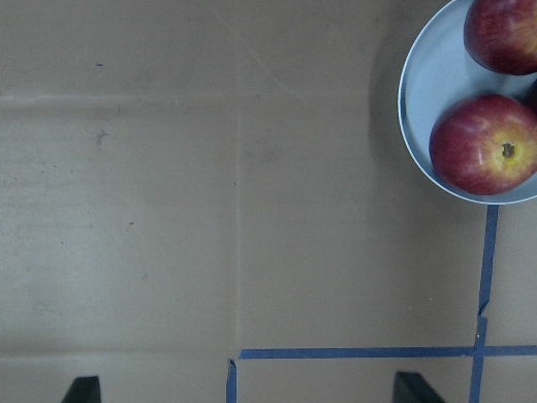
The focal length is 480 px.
- Seen from the wrist camera, if the arm fetches the apple @ (482, 141) and brings it back to the gripper's starting point, is the trip back a move to the left?
- Yes
- Someone sharing the camera's viewpoint is told to glance toward the apple @ (482, 141). With 12 o'clock straight ahead, should they glance nearer 9 o'clock or 3 o'clock?
- 3 o'clock
